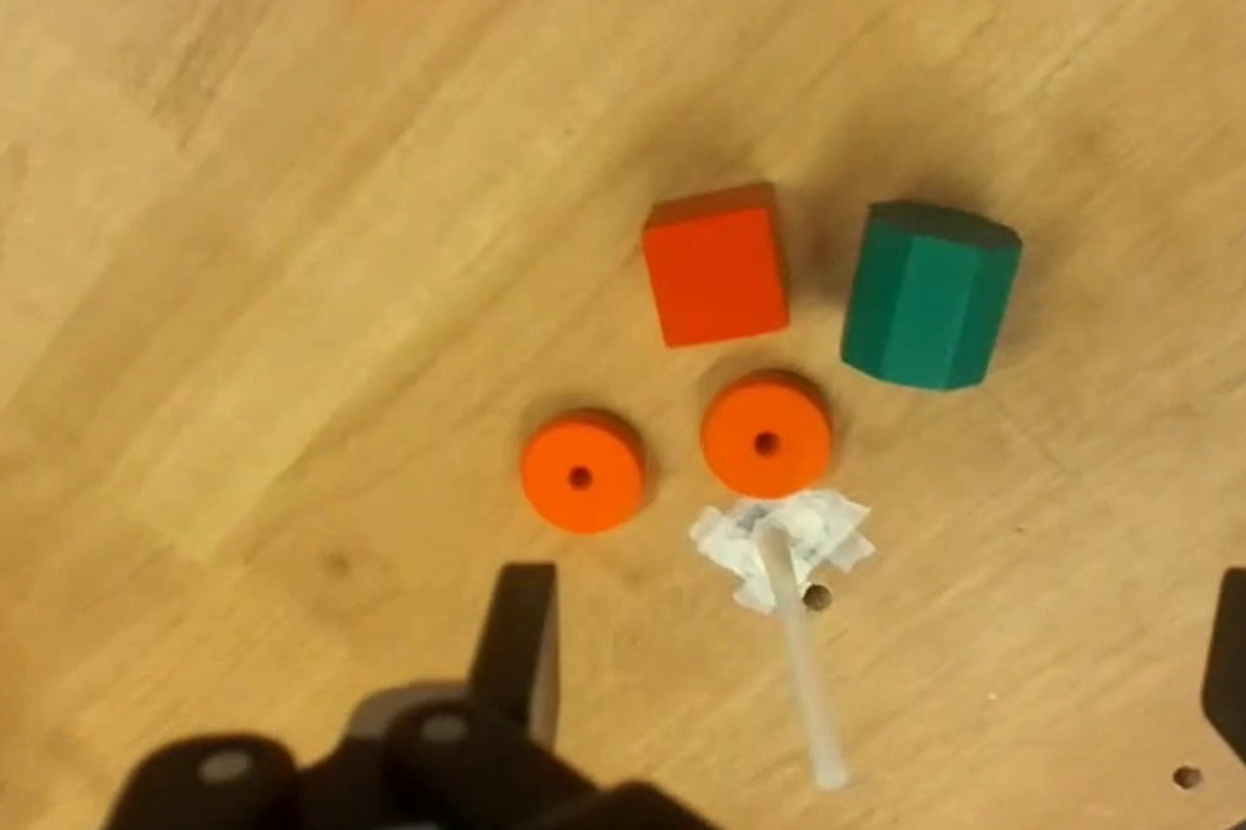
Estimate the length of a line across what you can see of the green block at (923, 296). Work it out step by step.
Physical size: about 3.6 cm
Edge pixels: (855, 281), (1003, 314)
Size in pixels = sqrt((1003 - 855)^2 + (314 - 281)^2) = 152 px
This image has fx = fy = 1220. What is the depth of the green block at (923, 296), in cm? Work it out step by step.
Distance from the camera = focal length * physical size / size in pixels = 1220 * 3.6 / 152 = 28.9 cm
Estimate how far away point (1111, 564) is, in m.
0.36
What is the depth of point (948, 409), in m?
0.34
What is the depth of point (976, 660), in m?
0.38
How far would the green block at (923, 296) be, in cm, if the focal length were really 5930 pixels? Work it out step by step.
Distance from the camera = focal length * physical size / size in pixels = 5930 * 3.6 / 152 = 140.4 cm
